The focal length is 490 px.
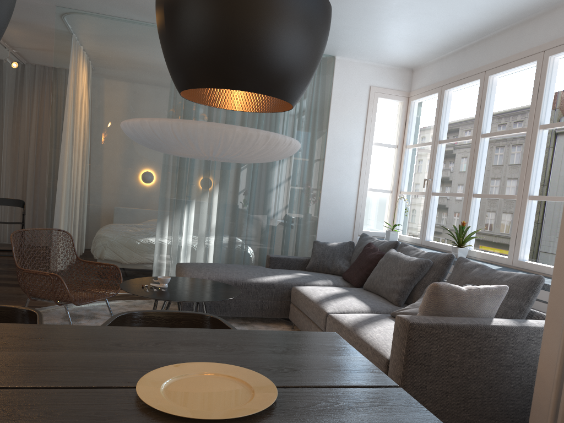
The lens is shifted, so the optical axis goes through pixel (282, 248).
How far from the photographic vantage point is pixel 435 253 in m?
3.95

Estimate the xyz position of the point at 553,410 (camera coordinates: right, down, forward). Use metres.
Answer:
(1.21, 0.72, 2.16)

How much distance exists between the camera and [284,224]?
550cm

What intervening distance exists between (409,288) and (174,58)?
10.1 ft

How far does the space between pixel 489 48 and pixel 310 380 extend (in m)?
4.02

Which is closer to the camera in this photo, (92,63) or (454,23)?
(454,23)

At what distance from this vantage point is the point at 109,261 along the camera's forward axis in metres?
5.09

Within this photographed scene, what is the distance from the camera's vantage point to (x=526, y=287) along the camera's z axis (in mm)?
2869

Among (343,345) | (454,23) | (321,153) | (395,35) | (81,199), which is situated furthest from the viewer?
(321,153)

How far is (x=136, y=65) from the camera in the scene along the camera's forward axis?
16.1 feet

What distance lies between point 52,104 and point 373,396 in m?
4.63

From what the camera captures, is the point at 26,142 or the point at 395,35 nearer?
the point at 395,35

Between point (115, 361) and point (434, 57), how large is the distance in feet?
15.8

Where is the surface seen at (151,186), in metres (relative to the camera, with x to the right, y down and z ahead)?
(-1.36, -0.65, 5.10)

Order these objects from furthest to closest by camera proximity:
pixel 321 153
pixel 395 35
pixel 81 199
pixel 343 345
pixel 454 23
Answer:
pixel 321 153
pixel 81 199
pixel 395 35
pixel 454 23
pixel 343 345

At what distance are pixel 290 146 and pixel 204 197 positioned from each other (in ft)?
5.72

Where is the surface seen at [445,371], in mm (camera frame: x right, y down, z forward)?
(825, 621, 2453)

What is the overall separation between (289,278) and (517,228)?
6.47ft

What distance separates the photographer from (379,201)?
108 ft

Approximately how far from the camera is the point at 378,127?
3241cm

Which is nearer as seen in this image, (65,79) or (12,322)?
(12,322)

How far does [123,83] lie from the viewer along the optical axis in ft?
16.1

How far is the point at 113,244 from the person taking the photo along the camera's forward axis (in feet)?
16.7
